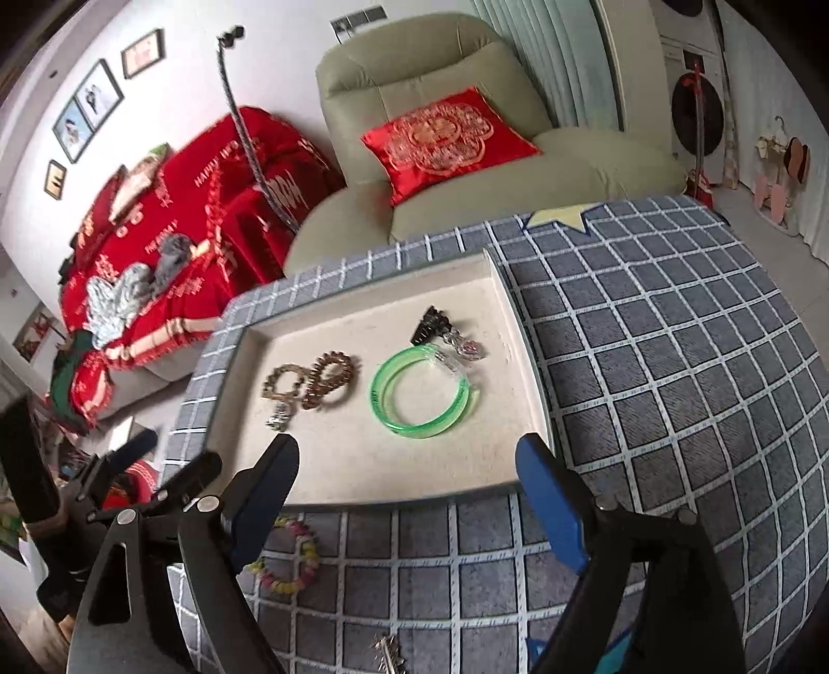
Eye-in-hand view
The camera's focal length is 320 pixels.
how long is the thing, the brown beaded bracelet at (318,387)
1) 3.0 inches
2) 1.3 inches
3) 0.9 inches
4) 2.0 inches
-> 4) 2.0 inches
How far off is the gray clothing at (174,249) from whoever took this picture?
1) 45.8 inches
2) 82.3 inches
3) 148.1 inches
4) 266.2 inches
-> 1) 45.8 inches
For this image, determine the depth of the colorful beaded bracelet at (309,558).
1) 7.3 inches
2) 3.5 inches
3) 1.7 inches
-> 1) 7.3 inches
